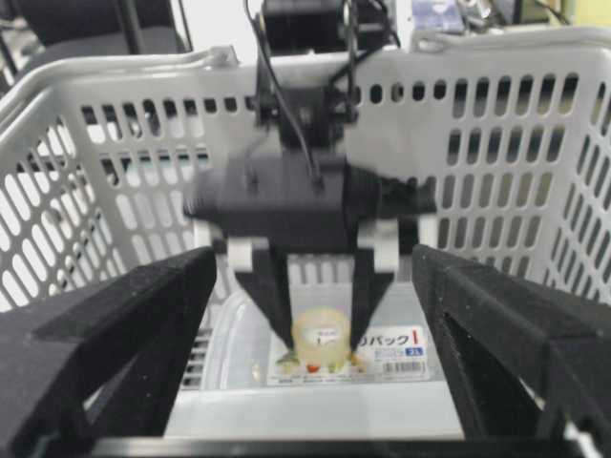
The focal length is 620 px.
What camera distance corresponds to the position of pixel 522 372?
93mm

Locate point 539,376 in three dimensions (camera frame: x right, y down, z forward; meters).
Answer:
(0.033, 0.019, 0.087)

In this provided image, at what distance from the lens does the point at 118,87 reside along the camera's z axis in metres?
0.415

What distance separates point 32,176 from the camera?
37.5cm

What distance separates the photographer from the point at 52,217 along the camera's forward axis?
0.396m

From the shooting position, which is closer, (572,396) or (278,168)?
(572,396)

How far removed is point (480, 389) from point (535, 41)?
13.99 inches

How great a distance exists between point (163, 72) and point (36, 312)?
345 millimetres

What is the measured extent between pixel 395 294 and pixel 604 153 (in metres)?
0.170

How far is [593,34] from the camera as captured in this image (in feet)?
1.345

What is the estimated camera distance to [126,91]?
1.368 feet

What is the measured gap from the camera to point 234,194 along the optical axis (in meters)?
0.311

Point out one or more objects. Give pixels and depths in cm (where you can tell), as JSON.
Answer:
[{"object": "slotted basket walls", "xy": [496, 124], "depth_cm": 43.9}, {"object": "tape", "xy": [323, 339]}]

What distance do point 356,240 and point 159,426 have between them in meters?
0.214

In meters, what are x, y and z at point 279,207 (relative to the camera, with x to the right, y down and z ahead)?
(-0.011, -0.015, 0.303)

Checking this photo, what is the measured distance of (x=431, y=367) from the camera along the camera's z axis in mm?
403

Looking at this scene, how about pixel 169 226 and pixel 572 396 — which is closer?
pixel 572 396

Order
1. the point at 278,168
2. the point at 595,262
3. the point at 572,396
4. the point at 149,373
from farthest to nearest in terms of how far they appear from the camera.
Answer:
the point at 595,262 > the point at 278,168 > the point at 149,373 > the point at 572,396
